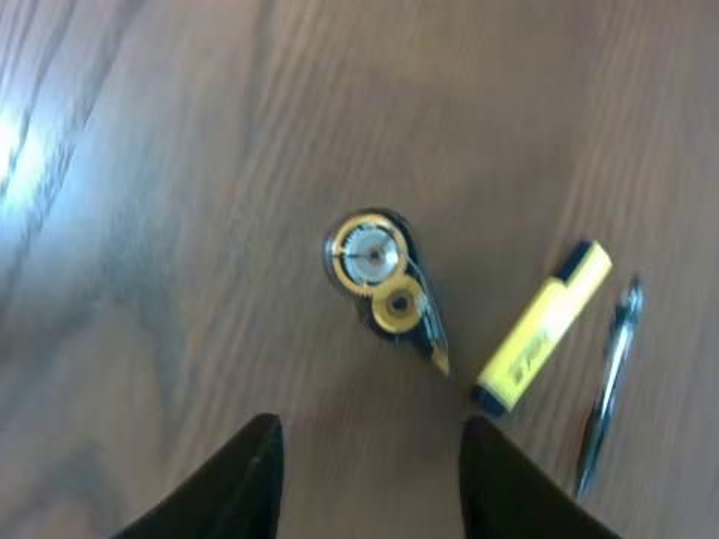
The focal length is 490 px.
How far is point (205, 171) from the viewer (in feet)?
0.742

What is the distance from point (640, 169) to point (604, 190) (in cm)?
3.4

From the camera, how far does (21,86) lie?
7.92 inches

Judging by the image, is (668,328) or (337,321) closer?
(337,321)

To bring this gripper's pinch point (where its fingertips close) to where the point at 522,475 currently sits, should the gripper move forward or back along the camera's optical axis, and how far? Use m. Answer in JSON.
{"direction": "back", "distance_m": 0.026}

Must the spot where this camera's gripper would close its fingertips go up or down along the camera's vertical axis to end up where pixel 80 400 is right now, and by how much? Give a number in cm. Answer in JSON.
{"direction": "down", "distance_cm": 2.3}

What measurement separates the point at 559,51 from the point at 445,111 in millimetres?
88

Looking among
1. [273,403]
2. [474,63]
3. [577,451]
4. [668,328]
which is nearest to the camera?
[273,403]

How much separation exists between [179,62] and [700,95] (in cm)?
33.5

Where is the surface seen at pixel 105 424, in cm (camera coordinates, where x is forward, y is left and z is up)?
(21.5, 11.2, -6.8)

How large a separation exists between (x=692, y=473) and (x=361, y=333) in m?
0.273

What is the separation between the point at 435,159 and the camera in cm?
26.4

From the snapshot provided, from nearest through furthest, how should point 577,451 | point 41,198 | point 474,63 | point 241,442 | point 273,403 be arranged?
point 241,442 → point 41,198 → point 273,403 → point 474,63 → point 577,451

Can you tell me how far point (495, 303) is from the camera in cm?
27.8

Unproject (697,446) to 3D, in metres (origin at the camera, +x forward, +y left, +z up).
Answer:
(0.337, -0.240, -0.126)

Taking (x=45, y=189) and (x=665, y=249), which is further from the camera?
(x=665, y=249)

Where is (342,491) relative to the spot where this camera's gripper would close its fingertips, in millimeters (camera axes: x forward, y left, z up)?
(157, 10, -82)

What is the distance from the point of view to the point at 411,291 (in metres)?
0.249

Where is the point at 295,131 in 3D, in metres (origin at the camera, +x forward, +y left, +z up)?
(0.239, 0.031, 0.068)

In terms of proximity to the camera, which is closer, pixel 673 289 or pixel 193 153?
pixel 193 153

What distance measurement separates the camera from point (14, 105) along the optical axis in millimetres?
200

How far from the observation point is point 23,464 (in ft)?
0.674

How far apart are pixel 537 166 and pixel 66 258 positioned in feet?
0.816

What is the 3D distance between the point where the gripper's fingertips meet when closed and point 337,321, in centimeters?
15.4

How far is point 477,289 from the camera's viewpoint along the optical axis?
274 millimetres

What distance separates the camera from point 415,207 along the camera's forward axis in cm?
26.1

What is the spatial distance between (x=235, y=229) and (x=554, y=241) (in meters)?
0.186
